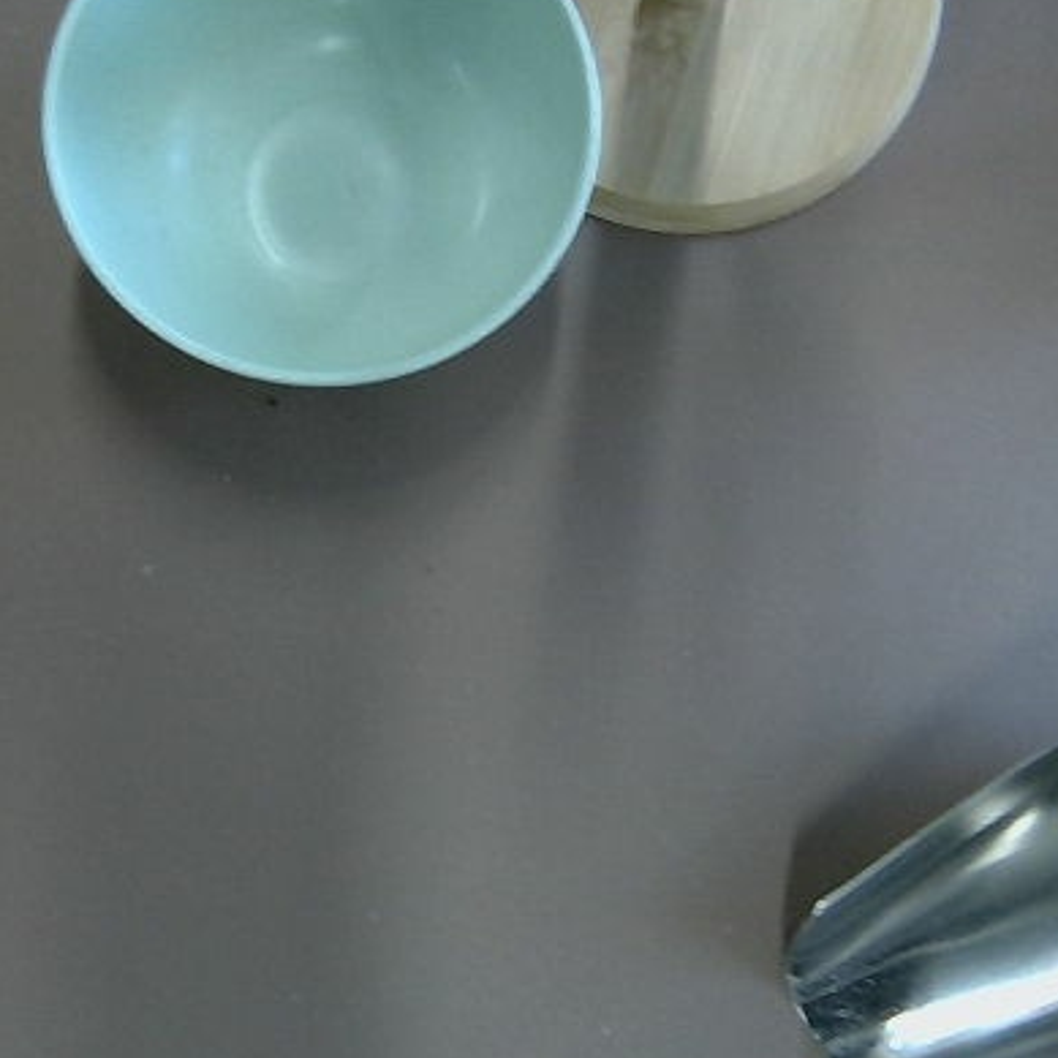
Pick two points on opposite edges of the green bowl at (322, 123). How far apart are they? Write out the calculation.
Physical span ≈ 15.6 cm
Opposite edges: (44, 129), (599, 129)
Span in the image = 599 − 44 = 555 px
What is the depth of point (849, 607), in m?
0.382
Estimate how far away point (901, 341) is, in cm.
39.1
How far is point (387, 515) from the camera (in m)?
0.385
